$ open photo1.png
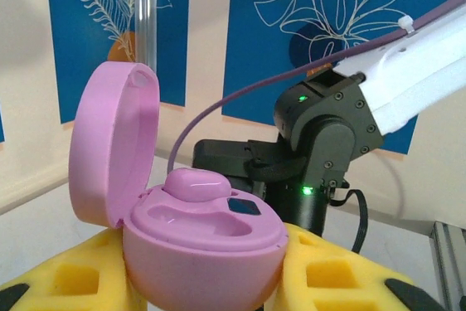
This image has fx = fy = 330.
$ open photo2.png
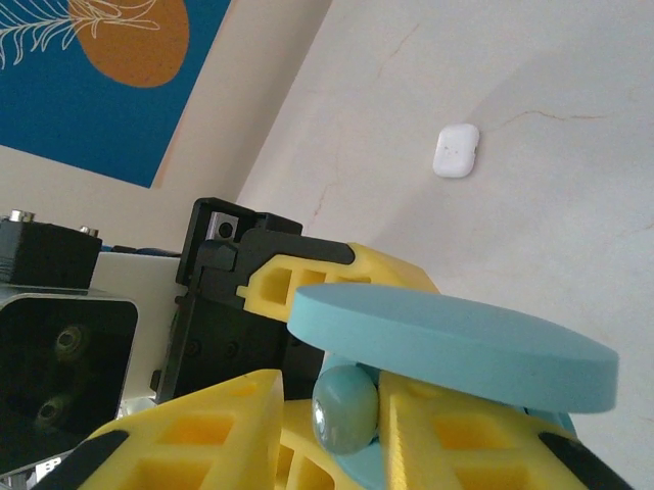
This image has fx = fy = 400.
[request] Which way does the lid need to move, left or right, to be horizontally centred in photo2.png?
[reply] left
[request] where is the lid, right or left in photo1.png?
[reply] left
